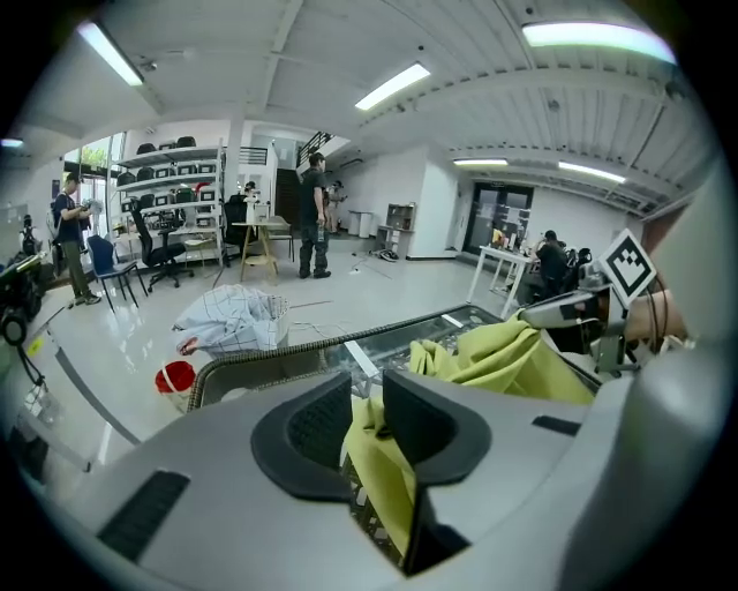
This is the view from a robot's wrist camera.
| point (x=317, y=319) camera distance | 4.7ft. |
| nearest to cam (point (x=396, y=270)|point (x=416, y=236)) | Point (x=396, y=270). |
| point (x=392, y=169) camera depth | 12.7ft. |
| estimated depth of point (x=443, y=314) | 1.3ft. |
| point (x=441, y=254) depth | 15.1ft. |
| viewer distance to point (x=266, y=248) | 5.7ft. |
